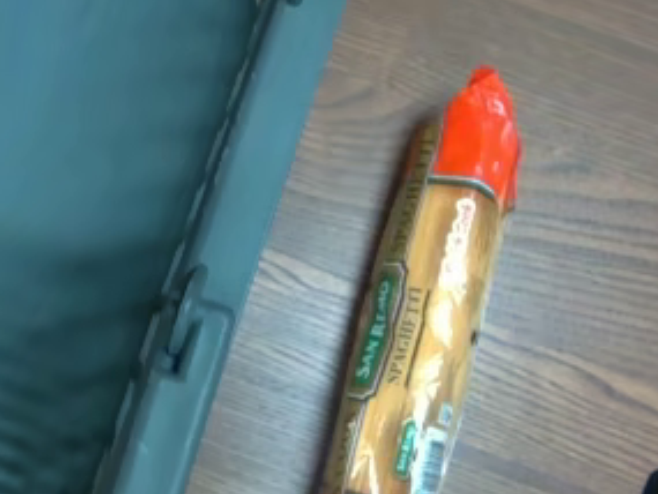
The picture puts pixel (x=421, y=174) at a depth of 44.0 cm.
A straight line from pixel (x=326, y=347) to pixel (x=333, y=303) would be 2.7 cm long.
Going straight from pixel (x=169, y=116) to pixel (x=421, y=174) covers 15.0 cm.
The 3D distance between pixel (x=469, y=192) and pixel (x=382, y=405) comes to 12.4 cm.
The estimated depth of pixel (x=333, y=303) from the camera is 45.9 cm.
The camera sees pixel (x=169, y=116) at a depth of 43.4 cm.
